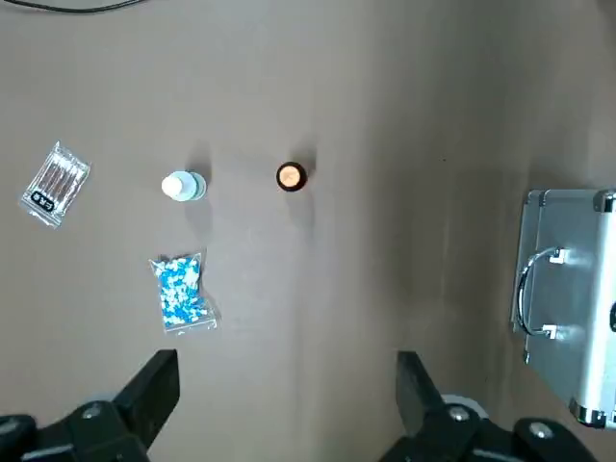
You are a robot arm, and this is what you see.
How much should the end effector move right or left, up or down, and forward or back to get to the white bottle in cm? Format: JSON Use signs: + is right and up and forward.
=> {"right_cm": -18.3, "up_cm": 7.2, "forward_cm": 39.8}
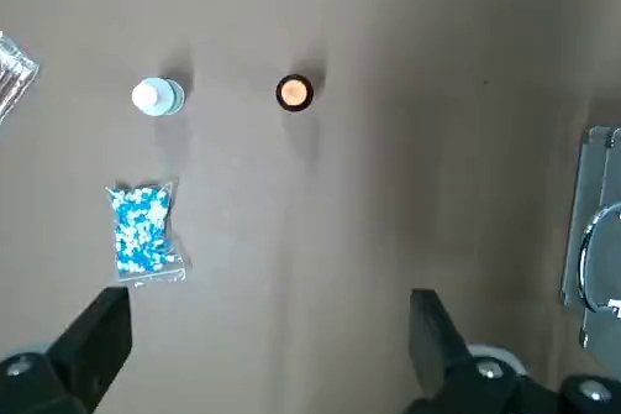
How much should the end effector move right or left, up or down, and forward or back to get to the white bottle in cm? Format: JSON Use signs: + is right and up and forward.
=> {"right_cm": -16.0, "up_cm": 5.1, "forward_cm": 40.1}
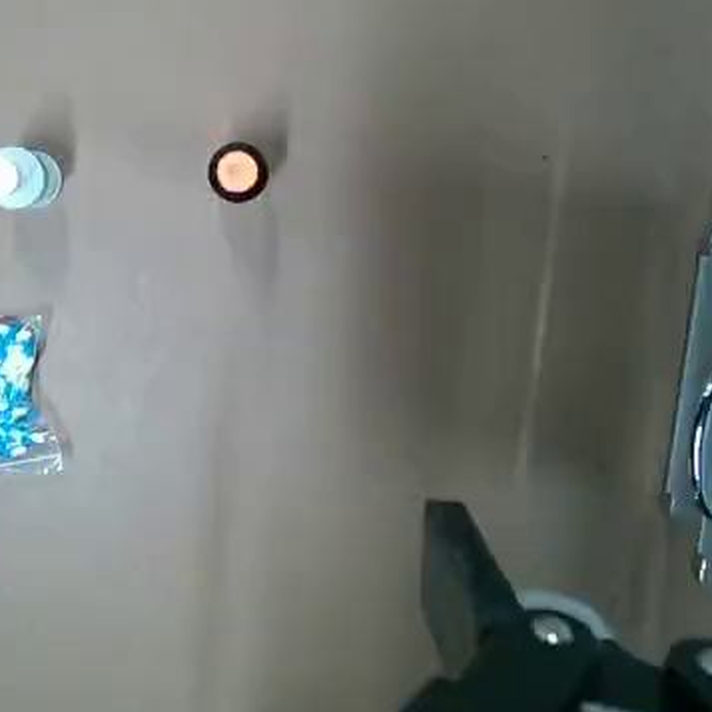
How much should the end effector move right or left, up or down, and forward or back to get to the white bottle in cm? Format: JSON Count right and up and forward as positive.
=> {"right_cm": -16.1, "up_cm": 6.1, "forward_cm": 40.3}
